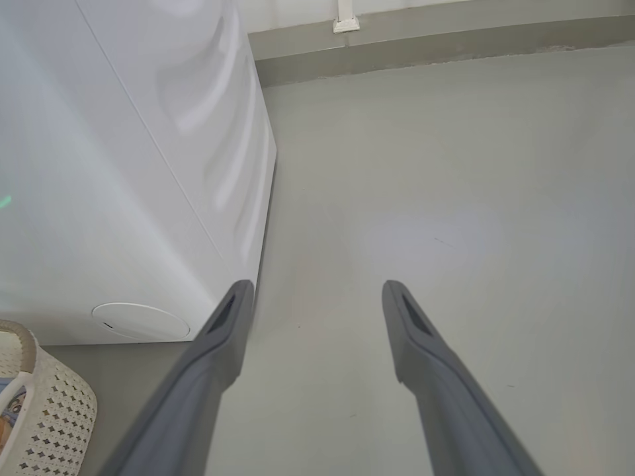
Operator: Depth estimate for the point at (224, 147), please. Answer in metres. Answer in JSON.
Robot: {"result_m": 0.37}
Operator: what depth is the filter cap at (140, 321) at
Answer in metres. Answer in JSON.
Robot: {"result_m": 0.36}
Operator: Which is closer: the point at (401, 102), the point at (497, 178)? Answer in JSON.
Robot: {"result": "point at (497, 178)"}
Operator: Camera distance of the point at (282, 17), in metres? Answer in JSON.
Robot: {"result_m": 0.88}
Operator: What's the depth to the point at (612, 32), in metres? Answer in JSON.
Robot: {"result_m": 0.76}
